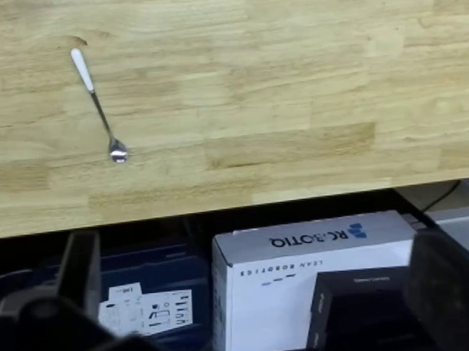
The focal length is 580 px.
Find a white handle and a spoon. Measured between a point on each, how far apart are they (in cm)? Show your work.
White handle: pixel (74, 52), depth ~ 75.3 cm
Spoon: pixel (117, 149), depth ~ 81.6 cm
Gap across the image ~ 13.3 cm
Depth gap = 81.6 - 75.3 = 6.3 cm
Total distance = sqrt(gap across the image**2 + depth gap**2) = sqrt(13.3**2 + 6.3**2) = 14.7 cm
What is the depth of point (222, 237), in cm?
121.6
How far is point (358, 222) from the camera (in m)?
1.253
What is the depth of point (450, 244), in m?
0.144
